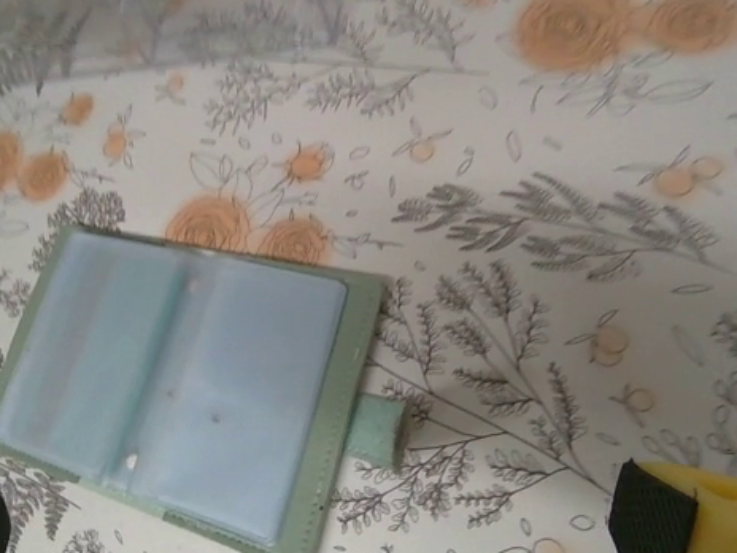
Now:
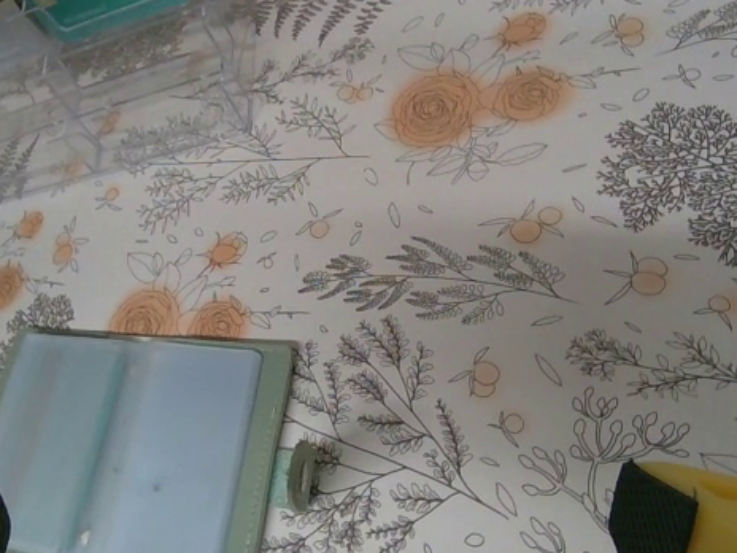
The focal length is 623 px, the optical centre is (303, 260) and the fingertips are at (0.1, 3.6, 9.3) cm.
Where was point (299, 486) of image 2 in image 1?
[402, 445]
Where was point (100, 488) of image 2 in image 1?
[151, 411]
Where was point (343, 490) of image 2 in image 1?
[431, 448]
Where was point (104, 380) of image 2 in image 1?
[159, 293]
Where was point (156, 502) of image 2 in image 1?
[215, 435]
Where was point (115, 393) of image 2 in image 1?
[172, 309]
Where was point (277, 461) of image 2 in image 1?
[356, 407]
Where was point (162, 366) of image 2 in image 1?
[228, 286]
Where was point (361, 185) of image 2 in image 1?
[475, 106]
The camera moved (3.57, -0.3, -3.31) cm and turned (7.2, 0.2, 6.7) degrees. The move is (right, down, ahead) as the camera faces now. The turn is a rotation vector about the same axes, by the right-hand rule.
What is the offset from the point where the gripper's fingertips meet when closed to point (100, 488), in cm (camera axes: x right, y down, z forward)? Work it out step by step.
Same point in image 1: (151, 411)
Lens distortion: small
With the camera's turn undone = (151, 411) rotated by (-7.2, -0.2, -6.7) degrees = (166, 515)
Shift in x = 166 - 100 = 66 px
Pixels from centre = 166 - 303 = -137 px
Depth = (focal length × move right - pixels from centre × move ahead) / shift = (623 × 3.57 - (-137) × (-3.31)) / 66 = (2224.11 - 453.47) / 66 = 1770.64 / 66 = 26.8 cm
Right of the camera = (x - centre x) × depth / focal length = (100 - 303) × 26.8 / 623 = -8.7 cm
Down from the camera = (y - centre y) × depth / focal length = (488 - 260) × 26.8 / 623 = 9.8 cm
Offset = (right, down, depth) - fingertips = (-8.7, 9.8, 26.8) - (0.1, 3.6, 9.3) = (-8.8, 6.2, 17.5) cm
If I closed now, would that point be between the fingertips? no
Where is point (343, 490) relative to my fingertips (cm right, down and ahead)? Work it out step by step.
Same point in image 1: (431, 448)
Lens distortion: small
With the camera's turn undone = (431, 448) rotated by (-7.2, -0.2, -6.7) degrees = (461, 520)
Shift in x = 461 - 343 = 118 px
Pixels from centre = 461 - 303 = 158 px
Depth = (focal length × move right - pixels from centre × move ahead) / shift = (623 × 3.57 - 158 × (-3.31)) / 118 = (2224.11 - (-522.98)) / 118 = 2747.09 / 118 = 23.3 cm
Right of the camera = (x - centre x) × depth / focal length = (343 - 303) × 23.3 / 623 = 1.5 cm
Down from the camera = (y - centre y) × depth / focal length = (490 - 260) × 23.3 / 623 = 8.6 cm
Offset = (right, down, depth) - fingertips = (1.5, 8.6, 23.3) - (0.1, 3.6, 9.3) = (1.4, 5.0, 14.0) cm
If I closed now, would that point be between the fingertips? no
